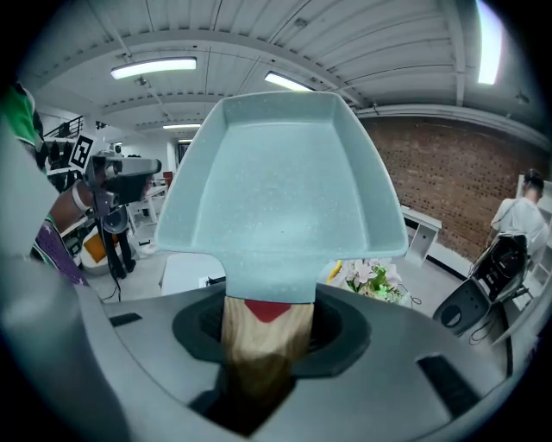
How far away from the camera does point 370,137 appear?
229.4cm

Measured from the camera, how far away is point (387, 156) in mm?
2079

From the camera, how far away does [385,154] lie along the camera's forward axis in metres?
2.115

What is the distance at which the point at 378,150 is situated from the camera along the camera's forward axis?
222.7 cm

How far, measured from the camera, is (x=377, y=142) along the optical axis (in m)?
2.192
